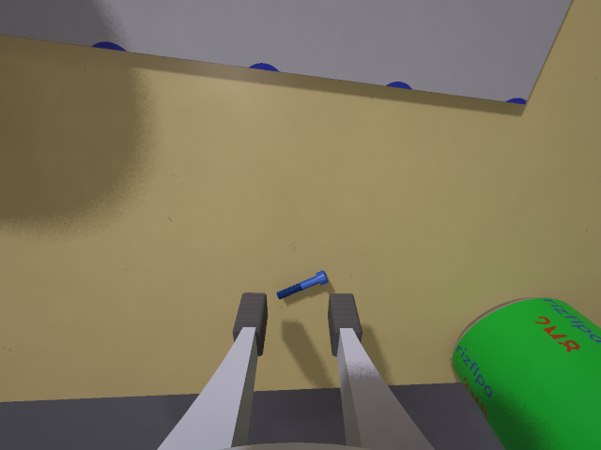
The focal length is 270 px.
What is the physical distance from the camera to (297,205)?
4.41 inches

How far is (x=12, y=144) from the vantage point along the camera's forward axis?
92 millimetres

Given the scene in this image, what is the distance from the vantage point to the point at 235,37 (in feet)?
0.269

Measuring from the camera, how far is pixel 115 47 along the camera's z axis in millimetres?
81

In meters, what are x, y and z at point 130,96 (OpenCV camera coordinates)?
(-0.056, -0.043, 0.089)

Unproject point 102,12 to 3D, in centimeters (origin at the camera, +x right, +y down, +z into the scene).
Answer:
(-5.6, -6.1, 7.7)

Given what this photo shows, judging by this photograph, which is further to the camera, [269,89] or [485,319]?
[485,319]

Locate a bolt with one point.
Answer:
(304, 284)

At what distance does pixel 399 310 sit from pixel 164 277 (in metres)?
0.120

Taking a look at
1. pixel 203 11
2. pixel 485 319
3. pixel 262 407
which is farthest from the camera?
pixel 262 407

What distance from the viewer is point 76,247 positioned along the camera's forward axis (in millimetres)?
112

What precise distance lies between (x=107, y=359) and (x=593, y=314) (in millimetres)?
280

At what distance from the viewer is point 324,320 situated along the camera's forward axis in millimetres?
144

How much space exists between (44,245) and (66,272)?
0.56 inches

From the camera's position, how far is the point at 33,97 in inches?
3.41

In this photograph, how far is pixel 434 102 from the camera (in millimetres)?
98

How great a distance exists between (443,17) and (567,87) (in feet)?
0.191

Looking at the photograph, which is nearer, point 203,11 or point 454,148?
point 203,11
